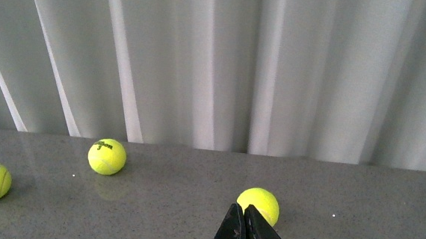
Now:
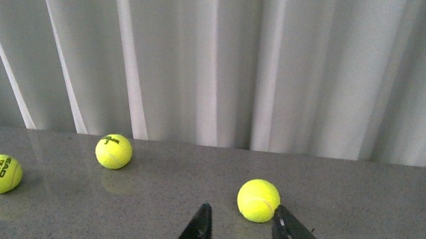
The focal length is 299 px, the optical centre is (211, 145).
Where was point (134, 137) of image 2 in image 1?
[129, 140]
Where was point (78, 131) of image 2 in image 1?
[71, 134]
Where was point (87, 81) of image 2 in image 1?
[78, 83]
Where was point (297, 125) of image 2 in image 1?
[296, 127]
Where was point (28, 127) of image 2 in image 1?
[19, 129]
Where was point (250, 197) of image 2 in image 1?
hidden
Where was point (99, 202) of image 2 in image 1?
[91, 211]
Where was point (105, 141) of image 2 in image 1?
[97, 146]
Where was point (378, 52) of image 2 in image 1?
[381, 54]
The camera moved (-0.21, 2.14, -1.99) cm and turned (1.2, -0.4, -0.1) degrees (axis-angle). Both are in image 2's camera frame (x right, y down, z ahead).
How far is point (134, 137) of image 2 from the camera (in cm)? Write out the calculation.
Same point in image 1: (129, 140)
Lens distortion: small
Without the rotation = (129, 140) rotated by (-1.2, 0.4, 0.1) degrees = (131, 146)
Shift in y = 146 - 137 = 9 px, too small to triangulate
Estimated depth ≈ 71.6 cm
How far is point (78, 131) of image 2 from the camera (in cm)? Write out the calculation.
Same point in image 1: (71, 134)
Lens distortion: small
Without the rotation = (71, 134) rotated by (-1.2, 0.4, 0.1) degrees = (74, 140)
Shift in y = 140 - 131 = 9 px, too small to triangulate
Estimated depth ≈ 72.8 cm
